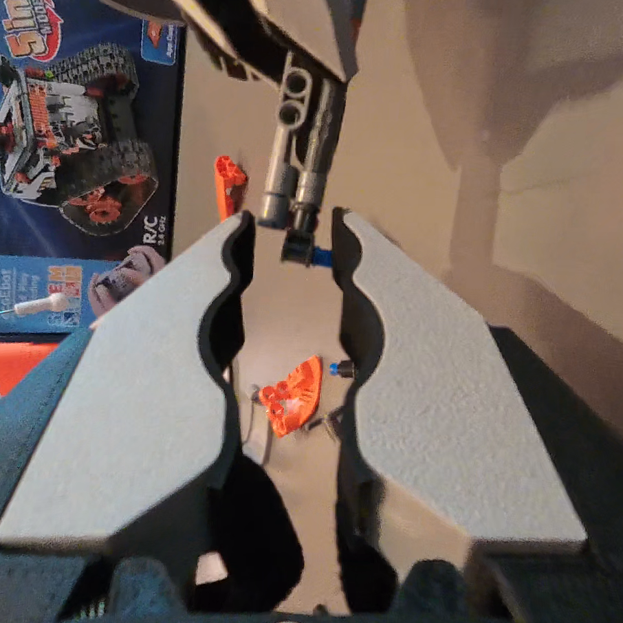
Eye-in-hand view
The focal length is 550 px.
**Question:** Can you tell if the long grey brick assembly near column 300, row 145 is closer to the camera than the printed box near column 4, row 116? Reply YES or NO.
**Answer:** YES

